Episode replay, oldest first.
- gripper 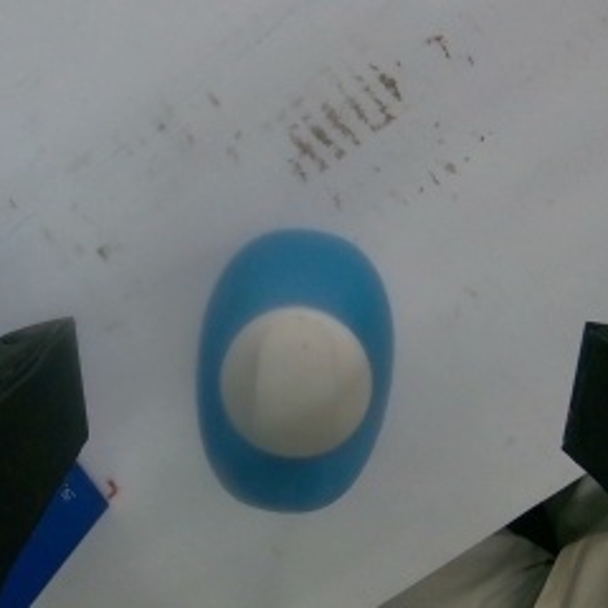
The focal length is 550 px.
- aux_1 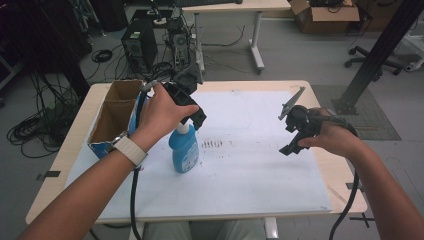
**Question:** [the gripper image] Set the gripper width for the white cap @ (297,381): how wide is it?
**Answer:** 1.3 inches

